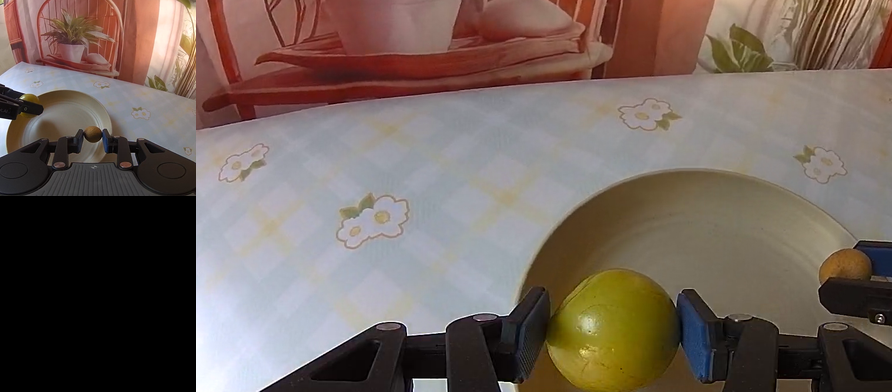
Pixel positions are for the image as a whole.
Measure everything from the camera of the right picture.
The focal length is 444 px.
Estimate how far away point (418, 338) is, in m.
0.094
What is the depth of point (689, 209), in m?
0.239
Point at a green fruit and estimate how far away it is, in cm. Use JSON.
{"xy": [613, 333], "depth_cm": 12.4}
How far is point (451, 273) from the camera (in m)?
0.209
